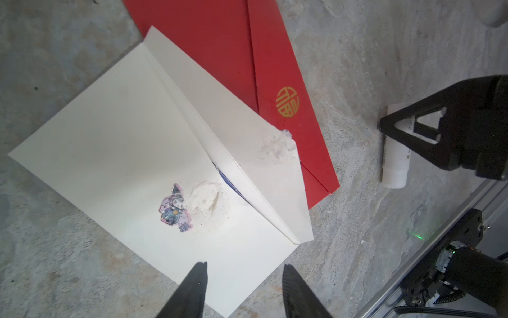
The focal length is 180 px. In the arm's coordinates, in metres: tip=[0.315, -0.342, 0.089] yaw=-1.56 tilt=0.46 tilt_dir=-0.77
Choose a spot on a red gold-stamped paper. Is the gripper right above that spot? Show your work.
Red gold-stamped paper: at (274, 69)
Going straight down, the gripper lands at: (216, 215)
Error right in the image: about 0.054 m
Error up in the image: about 0.123 m
Image right, in the arm's axes = (cos(yaw), sin(yaw)) = (cos(-1.56), sin(-1.56)) = (0.011, -1.000)
Image up, in the arm's axes = (-sin(yaw), cos(yaw)) = (1.000, 0.011)
Move = error right * image right + error up * image up = 0.054 * (0.011, -1.000) + 0.123 * (1.000, 0.011) = (0.124, -0.053) m
Goal = tip + move = (0.315, -0.342) + (0.124, -0.053) = (0.439, -0.395) m
Length of the move = sqrt(0.124^2 + (-0.053)^2) = 0.135 m
Lined up (within 0.02 m)? 0.135 >= 0.02, so no
